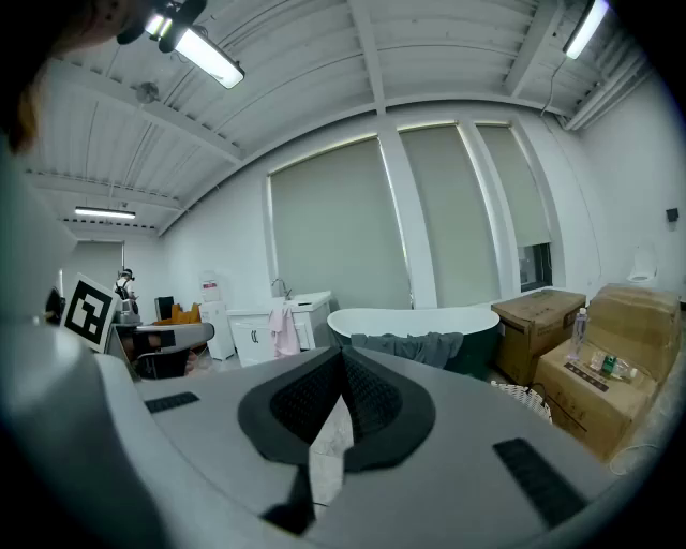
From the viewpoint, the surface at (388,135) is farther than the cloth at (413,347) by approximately 0.67 m.
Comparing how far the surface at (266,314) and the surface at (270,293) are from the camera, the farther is the surface at (270,293).
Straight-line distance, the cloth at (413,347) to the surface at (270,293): 1.60 m.
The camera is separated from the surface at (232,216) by 1.95 m.
